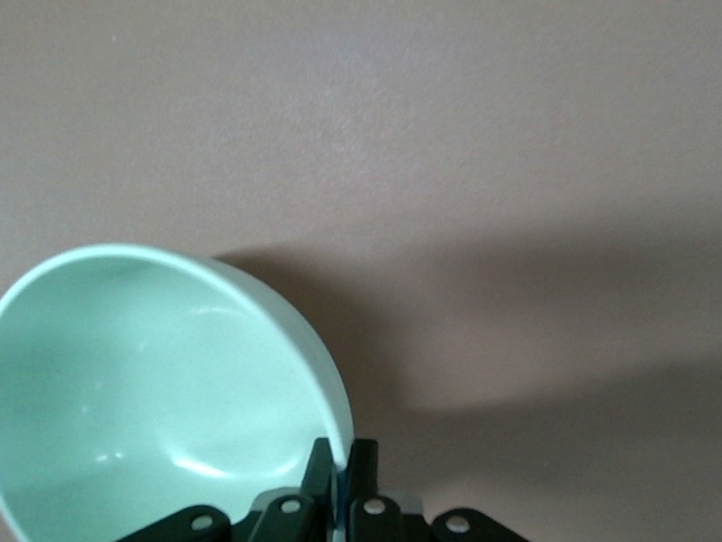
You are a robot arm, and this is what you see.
<question>Checking: how far is point [499, 468] from my camera right now?</question>
<answer>192 millimetres.</answer>
<question>How much distance lies between point [140, 230] and point [565, 259], point to point?</question>
<answer>170 millimetres.</answer>
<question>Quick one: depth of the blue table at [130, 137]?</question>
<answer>I can't find the blue table in this picture.</answer>
